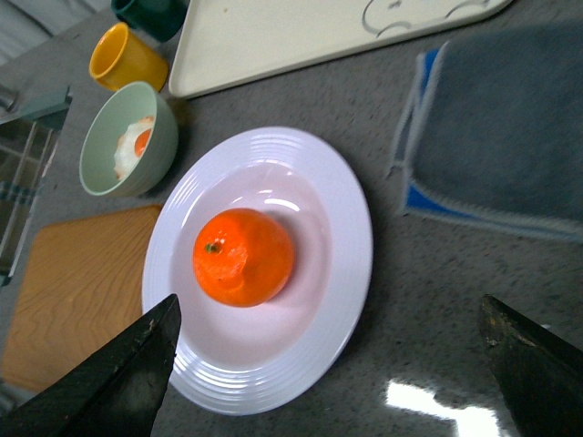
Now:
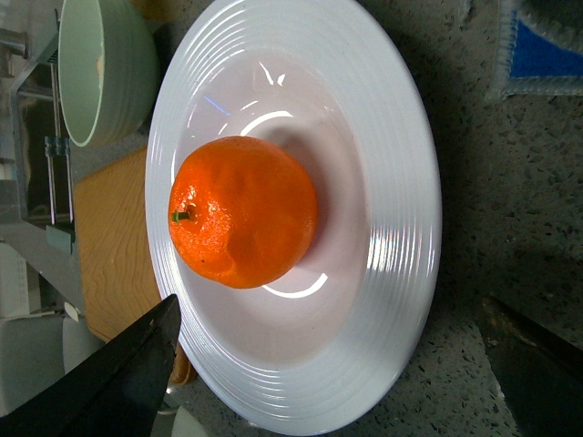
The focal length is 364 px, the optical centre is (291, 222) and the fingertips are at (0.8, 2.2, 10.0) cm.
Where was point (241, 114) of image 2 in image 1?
[250, 196]
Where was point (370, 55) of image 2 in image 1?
[343, 179]
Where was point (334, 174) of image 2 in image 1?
[306, 244]
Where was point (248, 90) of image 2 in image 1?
[258, 183]
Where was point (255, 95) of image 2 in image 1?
[262, 187]
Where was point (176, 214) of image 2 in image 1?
[209, 246]
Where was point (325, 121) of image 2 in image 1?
[307, 211]
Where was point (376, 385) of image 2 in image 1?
[327, 358]
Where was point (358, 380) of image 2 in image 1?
[315, 358]
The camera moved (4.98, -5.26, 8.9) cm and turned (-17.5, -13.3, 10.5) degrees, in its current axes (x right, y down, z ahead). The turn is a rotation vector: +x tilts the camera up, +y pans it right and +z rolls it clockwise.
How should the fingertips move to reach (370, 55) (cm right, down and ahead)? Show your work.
Match in image 1: (343, 179)
Lens distortion: small
Corrected for the turn = (343, 179) rotated by (17.5, 13.3, -10.5) degrees = (422, 32)
Parallax in x = 422 - 370 = 52 px
Pixels from centre = 422 - 291 = 131 px
Depth = (focal length * move right - pixels from centre * move ahead) / parallax = (364 * 4.98 - 131 * 8.9) / 52 = (1812.72 - 1165.9) / 52 = 646.82 / 52 = 12.4 cm
Right of the camera = (x - centre x) * depth / focal length = (370 - 291) * 12.4 / 364 = 2.7 cm
Down from the camera = (y - centre y) * depth / focal length = (55 - 222) * 12.4 / 364 = -5.7 cm
From the fingertips = (right, down, depth) - fingertips = (2.7, -5.7, 12.4) - (0.8, 2.2, 10.0) = (1.9, -7.9, 2.4) cm
Is that point where the fingertips would close? no
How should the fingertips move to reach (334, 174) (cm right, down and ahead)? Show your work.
Match in image 1: (306, 244)
Lens distortion: small
Corrected for the turn = (306, 244) rotated by (17.5, 13.3, -10.5) degrees = (388, 118)
Parallax in y = 118 - 174 = -56 px
Pixels from centre = 118 - 222 = -104 px
Depth = (focal length * move down - pixels from centre * move ahead) / parallax = (364 * (-5.26) - (-104) * 8.9) / (-56) = (-1914.64 - (-925.6)) / (-56) = -989.04 / (-56) = 17.7 cm
Right of the camera = (x - centre x) * depth / focal length = (334 - 291) * 17.7 / 364 = 2.1 cm
Down from the camera = (y - centre y) * depth / focal length = (174 - 222) * 17.7 / 364 = -2.3 cm
From the fingertips = (right, down, depth) - fingertips = (2.1, -2.3, 17.7) - (0.8, 2.2, 10.0) = (1.3, -4.5, 7.7) cm
Is that point where the fingertips would close? no
